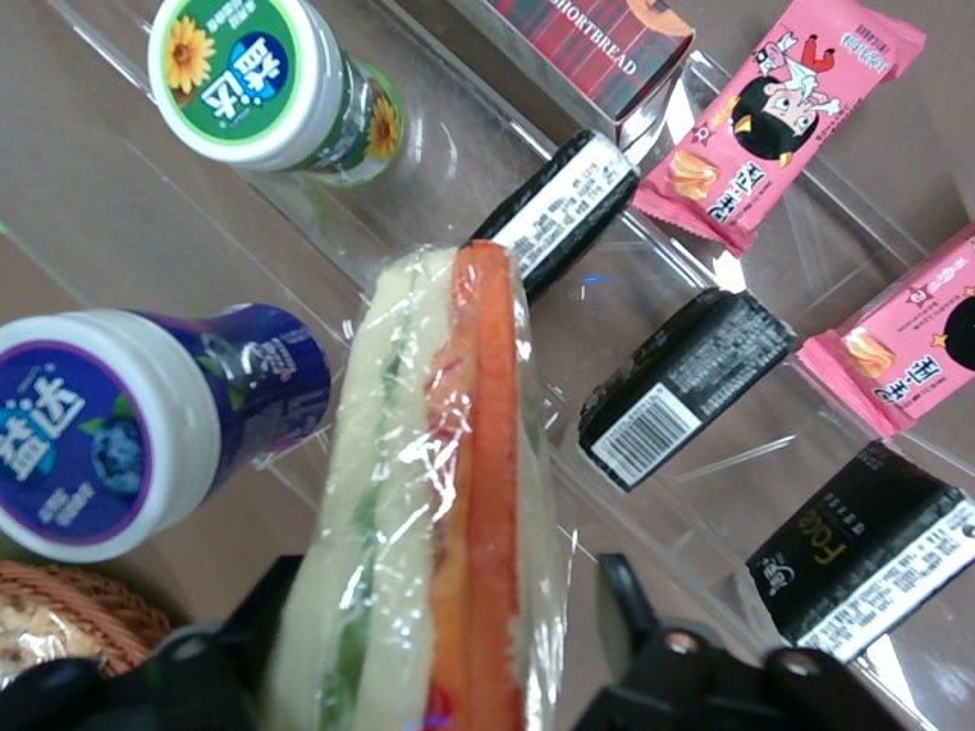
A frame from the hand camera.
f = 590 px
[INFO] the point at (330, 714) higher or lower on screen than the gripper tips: Lower
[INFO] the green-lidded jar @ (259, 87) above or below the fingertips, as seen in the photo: Above
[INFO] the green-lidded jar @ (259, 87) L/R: Left
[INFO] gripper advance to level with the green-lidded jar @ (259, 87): 29 mm
